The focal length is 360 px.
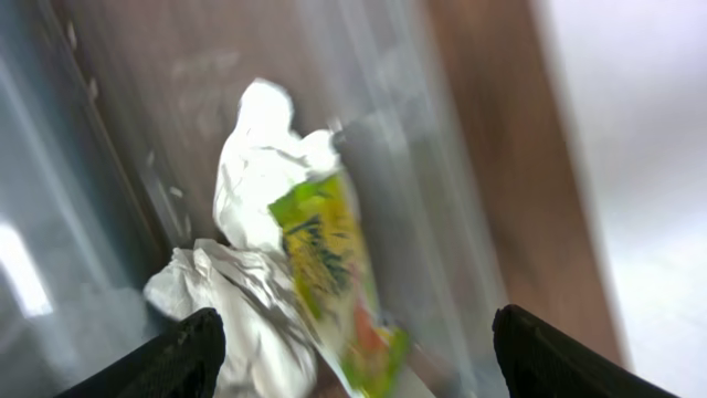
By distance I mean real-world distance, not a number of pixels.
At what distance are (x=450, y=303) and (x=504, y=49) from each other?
0.17m

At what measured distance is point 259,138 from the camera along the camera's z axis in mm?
174

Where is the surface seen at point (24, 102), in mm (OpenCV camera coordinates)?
(-147, -43, 158)

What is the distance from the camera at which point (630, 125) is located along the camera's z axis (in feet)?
0.77

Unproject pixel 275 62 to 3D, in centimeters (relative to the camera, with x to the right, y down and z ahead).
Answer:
(-4.3, -7.3, 19.1)

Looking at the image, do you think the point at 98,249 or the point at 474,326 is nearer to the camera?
the point at 98,249

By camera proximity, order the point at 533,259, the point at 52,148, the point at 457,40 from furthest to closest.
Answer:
the point at 533,259
the point at 457,40
the point at 52,148

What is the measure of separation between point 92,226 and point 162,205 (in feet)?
0.10

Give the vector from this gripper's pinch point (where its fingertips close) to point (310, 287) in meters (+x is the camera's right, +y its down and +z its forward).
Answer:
(-0.019, 0.005, 0.061)

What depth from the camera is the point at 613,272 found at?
280mm

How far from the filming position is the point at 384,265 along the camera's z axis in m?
0.22

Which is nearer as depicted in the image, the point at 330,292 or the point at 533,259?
the point at 330,292

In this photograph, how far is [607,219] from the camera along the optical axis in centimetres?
27.3

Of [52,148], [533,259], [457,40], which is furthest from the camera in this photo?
[533,259]

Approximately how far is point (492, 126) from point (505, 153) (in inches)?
0.81

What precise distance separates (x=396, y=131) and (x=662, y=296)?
232 millimetres

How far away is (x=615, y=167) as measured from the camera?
0.836ft

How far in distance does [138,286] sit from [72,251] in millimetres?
33

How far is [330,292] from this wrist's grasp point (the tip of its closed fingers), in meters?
0.07

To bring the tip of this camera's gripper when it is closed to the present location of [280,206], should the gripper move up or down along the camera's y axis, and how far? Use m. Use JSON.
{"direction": "up", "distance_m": 0.031}

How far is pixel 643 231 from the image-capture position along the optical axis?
253 mm

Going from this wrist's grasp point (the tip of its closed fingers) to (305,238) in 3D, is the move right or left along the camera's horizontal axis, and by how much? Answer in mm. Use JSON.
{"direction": "left", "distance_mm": 21}

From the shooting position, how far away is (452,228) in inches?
9.21

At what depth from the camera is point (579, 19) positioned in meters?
0.24

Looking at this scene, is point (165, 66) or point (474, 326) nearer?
point (165, 66)

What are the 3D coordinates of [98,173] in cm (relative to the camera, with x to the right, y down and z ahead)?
(-12.2, -1.3, 16.8)

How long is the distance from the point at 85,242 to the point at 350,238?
126 millimetres
